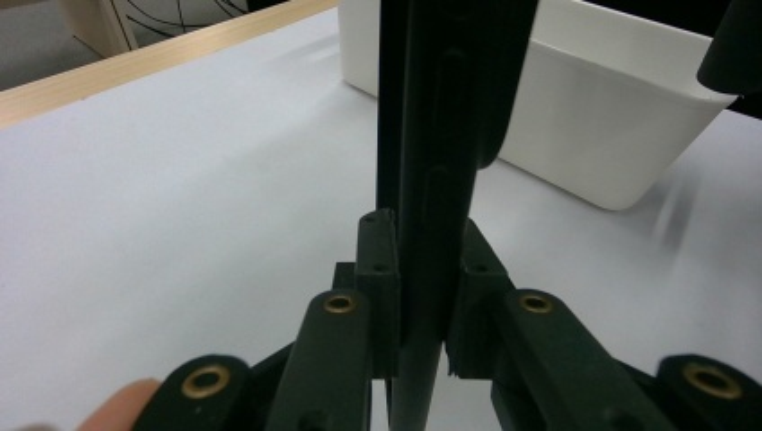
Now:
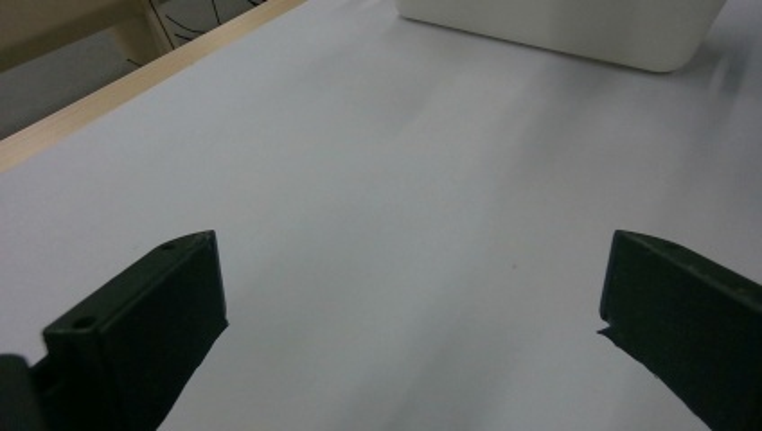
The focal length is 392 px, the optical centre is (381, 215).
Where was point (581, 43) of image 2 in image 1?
[530, 159]
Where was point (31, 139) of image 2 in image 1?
out of view
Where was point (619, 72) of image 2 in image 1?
[565, 198]
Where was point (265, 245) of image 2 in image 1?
[85, 403]
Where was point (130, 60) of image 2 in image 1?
[76, 37]
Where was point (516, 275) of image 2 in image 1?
out of view
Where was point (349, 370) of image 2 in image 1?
out of view
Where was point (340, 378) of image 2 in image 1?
out of view
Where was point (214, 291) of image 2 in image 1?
on the gripper
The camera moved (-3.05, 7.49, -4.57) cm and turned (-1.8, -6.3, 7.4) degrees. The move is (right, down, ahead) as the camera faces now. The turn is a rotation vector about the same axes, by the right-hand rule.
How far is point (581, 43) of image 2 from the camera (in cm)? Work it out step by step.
Same point in image 1: (530, 159)
Lens distortion: small
With the camera's turn undone = (530, 159) rotated by (1.8, 6.3, -7.4) degrees = (573, 121)
Shift in y = 121 - 43 = 78 px
Pixels from centre = 121 - 215 = -94 px
Depth = (focal length * move down - pixels from centre * move ahead) / shift = (392 * 7.49 - (-94) * (-4.57)) / 78 = (2936.08 - 429.58) / 78 = 2506.5 / 78 = 32.1 cm
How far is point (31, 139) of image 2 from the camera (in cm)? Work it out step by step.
Same point in image 1: out of view, so can't triangulate
Depth by eye ~ 35.8 cm
